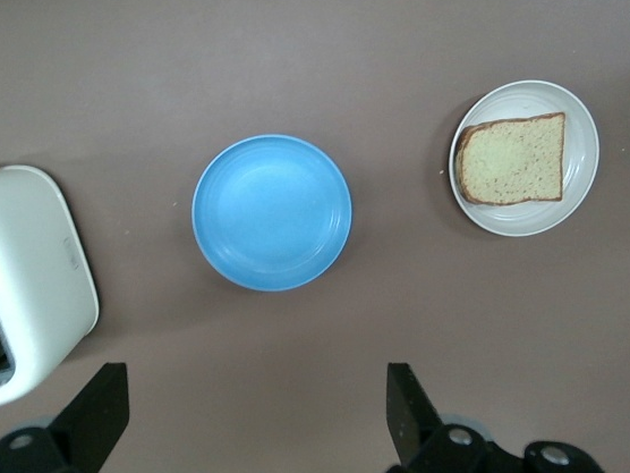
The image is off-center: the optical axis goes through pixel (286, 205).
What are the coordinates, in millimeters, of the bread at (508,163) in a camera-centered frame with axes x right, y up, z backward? (286, 54, -565)
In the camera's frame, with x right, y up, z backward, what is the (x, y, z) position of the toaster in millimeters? (-266, -46, -408)
